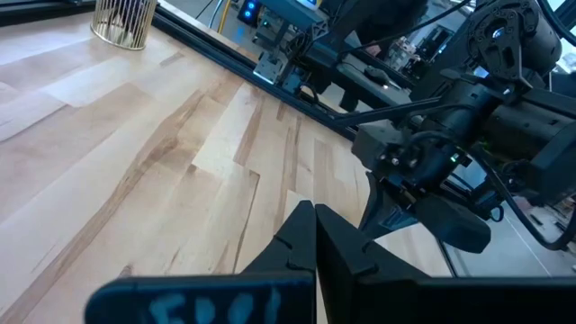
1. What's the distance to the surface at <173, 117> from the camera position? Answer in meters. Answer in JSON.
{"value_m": 0.393}
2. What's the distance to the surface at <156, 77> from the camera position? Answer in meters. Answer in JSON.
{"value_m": 0.440}
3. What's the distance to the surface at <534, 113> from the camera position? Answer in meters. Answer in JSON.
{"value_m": 0.234}
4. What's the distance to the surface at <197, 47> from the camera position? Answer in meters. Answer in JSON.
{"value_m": 0.589}
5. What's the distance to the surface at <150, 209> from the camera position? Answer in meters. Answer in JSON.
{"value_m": 0.271}
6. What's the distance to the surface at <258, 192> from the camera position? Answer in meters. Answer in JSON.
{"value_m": 0.372}
